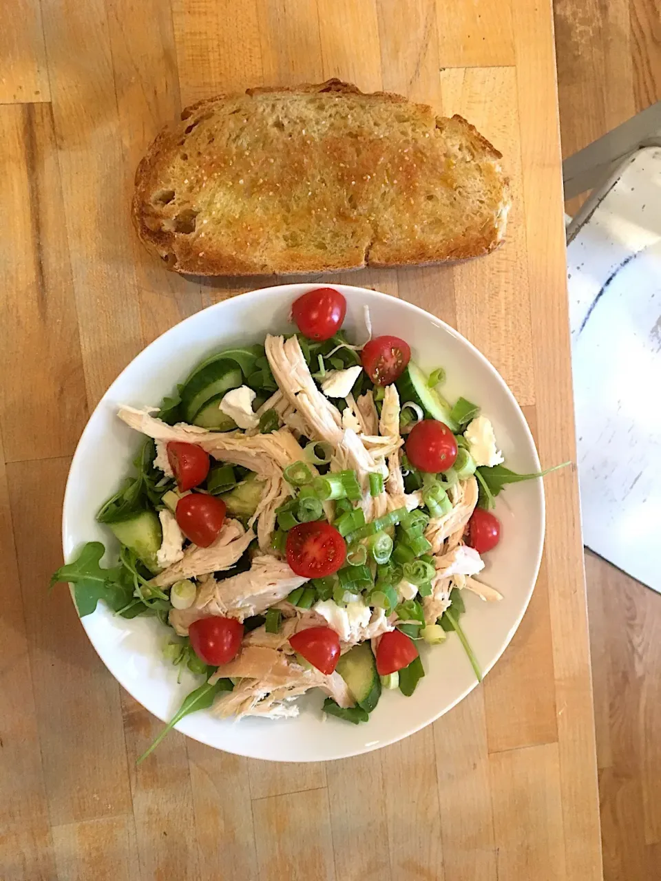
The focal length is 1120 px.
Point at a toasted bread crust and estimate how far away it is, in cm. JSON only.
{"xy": [343, 195], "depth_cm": 53.5}
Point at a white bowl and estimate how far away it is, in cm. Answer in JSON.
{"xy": [440, 661], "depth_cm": 53.5}
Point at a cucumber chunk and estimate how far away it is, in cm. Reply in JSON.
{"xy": [361, 676], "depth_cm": 53.0}
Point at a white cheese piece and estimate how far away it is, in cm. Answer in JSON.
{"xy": [169, 540], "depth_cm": 51.0}
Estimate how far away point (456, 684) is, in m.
0.528
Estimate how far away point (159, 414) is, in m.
0.510
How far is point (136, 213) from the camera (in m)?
0.529
